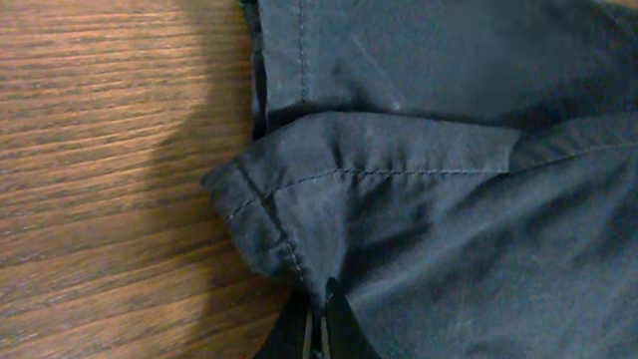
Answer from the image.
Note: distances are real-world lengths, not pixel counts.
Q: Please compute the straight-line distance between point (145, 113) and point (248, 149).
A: approx 2.9 cm
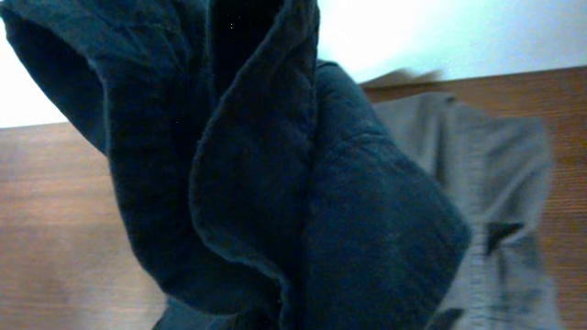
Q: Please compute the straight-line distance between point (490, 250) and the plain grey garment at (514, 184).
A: approx 4.5 cm
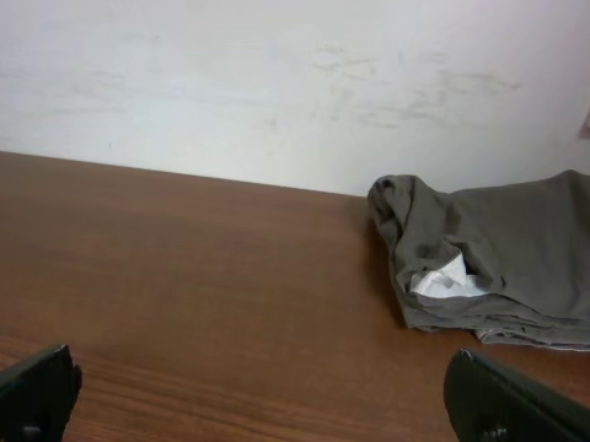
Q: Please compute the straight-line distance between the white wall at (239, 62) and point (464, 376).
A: approx 54.1 cm
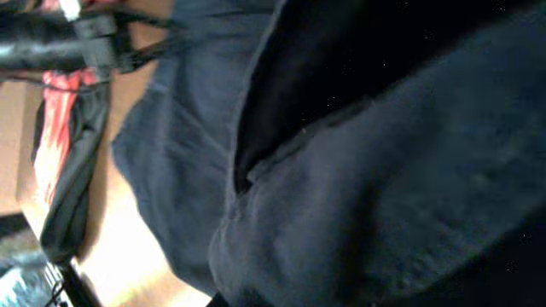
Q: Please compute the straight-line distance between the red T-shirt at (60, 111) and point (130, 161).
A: approx 24.2 cm
